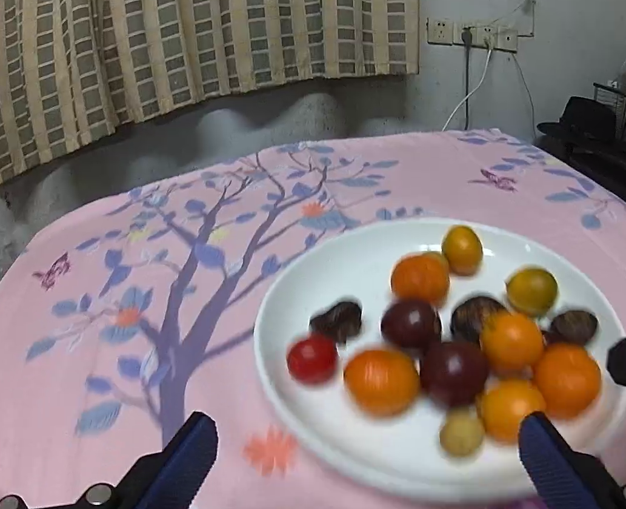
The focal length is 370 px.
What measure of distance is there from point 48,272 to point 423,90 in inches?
41.92

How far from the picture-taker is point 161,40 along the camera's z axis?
2.367 ft

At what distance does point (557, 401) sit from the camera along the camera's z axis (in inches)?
6.29

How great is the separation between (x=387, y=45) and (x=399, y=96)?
21.3 cm

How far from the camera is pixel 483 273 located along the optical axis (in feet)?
0.979

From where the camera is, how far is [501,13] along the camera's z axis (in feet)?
3.049

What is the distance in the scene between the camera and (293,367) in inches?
8.60

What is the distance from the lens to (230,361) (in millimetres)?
258

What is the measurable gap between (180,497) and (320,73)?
990mm

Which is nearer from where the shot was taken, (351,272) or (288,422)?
(288,422)

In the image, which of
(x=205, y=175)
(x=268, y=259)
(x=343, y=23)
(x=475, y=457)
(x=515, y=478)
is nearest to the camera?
(x=515, y=478)

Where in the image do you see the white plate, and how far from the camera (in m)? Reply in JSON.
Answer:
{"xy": [311, 253], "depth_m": 0.306}

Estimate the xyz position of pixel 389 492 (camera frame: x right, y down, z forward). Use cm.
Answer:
(3.7, 12.2, 16.2)

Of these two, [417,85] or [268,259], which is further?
[417,85]

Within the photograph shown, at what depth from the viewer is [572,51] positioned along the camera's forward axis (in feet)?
3.243

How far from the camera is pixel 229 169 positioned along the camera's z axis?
583mm

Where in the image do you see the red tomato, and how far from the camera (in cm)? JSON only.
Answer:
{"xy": [311, 360], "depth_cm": 21.7}

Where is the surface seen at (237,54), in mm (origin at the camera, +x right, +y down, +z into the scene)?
(-199, -497, 817)

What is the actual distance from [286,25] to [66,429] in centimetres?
96.6
